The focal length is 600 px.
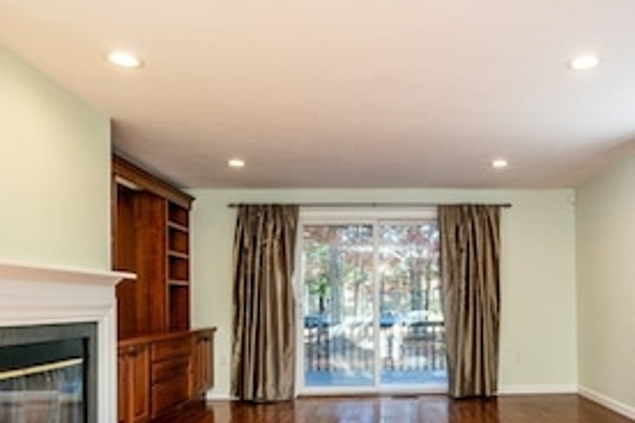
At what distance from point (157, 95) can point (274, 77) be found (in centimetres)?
81

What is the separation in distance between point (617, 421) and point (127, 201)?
4.84m

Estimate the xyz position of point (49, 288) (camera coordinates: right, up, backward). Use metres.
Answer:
(-1.36, -0.44, -3.36)

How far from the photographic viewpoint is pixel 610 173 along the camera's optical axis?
549 cm

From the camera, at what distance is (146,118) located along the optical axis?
438 cm

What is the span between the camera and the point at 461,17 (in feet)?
8.94

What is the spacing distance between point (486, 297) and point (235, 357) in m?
2.80

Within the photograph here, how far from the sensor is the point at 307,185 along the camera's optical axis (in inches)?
256

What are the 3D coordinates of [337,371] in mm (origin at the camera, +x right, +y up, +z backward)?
(252, -1855, -6718)

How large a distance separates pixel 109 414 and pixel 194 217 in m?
3.21

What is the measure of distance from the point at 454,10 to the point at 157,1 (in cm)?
123

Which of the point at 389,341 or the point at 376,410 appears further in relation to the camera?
the point at 389,341

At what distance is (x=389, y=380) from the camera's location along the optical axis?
262 inches

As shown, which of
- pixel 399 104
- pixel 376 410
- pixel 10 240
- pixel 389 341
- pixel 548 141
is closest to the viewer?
pixel 10 240

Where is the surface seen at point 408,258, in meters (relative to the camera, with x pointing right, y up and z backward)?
(1.07, -0.57, -6.74)

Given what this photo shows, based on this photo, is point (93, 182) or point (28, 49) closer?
point (28, 49)

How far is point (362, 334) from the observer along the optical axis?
22.1 ft

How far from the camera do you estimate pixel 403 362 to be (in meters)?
6.65

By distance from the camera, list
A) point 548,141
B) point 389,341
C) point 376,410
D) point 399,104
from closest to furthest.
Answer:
point 399,104 → point 548,141 → point 376,410 → point 389,341

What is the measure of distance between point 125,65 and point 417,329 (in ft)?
14.3

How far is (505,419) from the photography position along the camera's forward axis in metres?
4.97

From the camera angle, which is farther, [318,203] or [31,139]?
[318,203]

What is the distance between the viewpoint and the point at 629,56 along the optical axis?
9.98 ft
